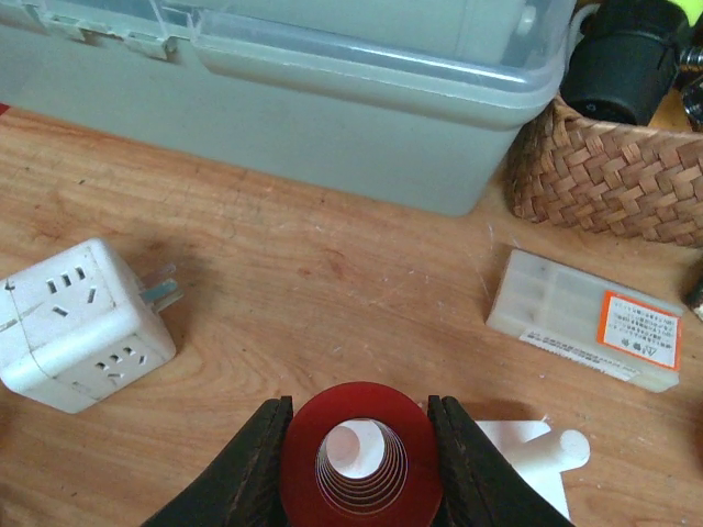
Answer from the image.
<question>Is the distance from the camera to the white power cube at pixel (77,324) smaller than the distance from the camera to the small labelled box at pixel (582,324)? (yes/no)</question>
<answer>yes</answer>
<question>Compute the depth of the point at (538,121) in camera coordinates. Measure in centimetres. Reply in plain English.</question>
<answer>23.9 cm, roughly.</answer>
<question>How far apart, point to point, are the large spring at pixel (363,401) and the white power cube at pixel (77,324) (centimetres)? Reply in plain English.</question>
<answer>Just about 15.5 cm.</answer>
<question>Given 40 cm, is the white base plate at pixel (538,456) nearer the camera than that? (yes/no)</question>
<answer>yes</answer>
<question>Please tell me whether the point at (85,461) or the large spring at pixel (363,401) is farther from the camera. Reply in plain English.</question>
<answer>The point at (85,461) is the farther one.</answer>
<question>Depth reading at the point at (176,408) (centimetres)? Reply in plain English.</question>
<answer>22.0 cm.</answer>
